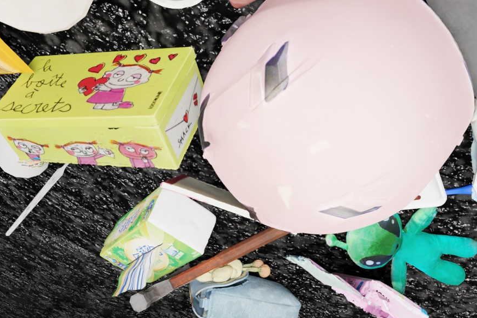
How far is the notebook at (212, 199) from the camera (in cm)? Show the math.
Endpoints: (161, 182), (253, 216)
True size ≈ 12.2 cm
Apparent size = √((253 − 161)² + (216 − 182)²) = 98 px
Focal length ≈ 500 px
Depth = focal length × true size ÷ apparent size = 500 × 12.2 ÷ 98 = 62.2 cm
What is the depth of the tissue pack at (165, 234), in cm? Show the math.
Endpoints: (113, 295), (215, 216)
True size ≈ 20.4 cm
Apparent size = √((215 − 113)² + (295 − 216)²) = 129 px
Depth = focal length × true size ÷ apparent size = 500 × 20.4 ÷ 129 = 79.1 cm
